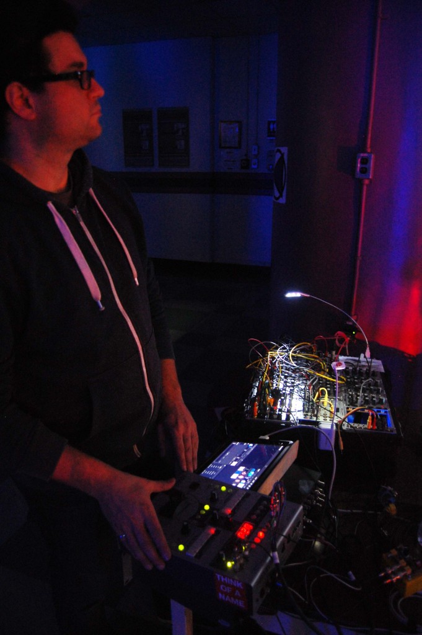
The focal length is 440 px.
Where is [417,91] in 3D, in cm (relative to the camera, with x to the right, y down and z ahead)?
(96, -106, 205)

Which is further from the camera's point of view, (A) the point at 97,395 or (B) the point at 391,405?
(B) the point at 391,405

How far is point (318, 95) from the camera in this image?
2.22 meters

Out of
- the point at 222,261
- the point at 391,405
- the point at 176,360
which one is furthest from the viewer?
the point at 222,261

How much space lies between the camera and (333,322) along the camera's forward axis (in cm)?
254

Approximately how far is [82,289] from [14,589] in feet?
4.69

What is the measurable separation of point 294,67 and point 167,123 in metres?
4.02

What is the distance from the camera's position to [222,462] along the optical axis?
3.94ft

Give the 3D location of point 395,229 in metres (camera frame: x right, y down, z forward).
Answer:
(0.95, -0.45, 2.26)

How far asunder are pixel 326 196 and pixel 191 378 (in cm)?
168

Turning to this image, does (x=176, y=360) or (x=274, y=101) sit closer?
(x=176, y=360)

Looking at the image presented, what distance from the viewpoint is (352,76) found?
2.12m

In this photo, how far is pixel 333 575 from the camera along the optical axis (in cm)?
103

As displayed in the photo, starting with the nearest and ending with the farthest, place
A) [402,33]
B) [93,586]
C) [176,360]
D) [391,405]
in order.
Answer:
[93,586] → [391,405] → [402,33] → [176,360]

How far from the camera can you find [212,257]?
635cm

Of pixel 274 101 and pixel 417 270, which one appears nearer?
pixel 417 270

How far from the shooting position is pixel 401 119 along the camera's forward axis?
6.90 ft

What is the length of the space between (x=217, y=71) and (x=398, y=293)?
442cm

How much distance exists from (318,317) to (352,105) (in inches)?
44.1

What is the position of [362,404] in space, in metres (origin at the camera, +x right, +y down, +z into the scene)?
(0.55, 0.32, 1.61)

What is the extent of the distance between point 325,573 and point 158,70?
6.15 metres

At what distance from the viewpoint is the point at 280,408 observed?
5.25ft

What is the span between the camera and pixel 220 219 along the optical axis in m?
6.13
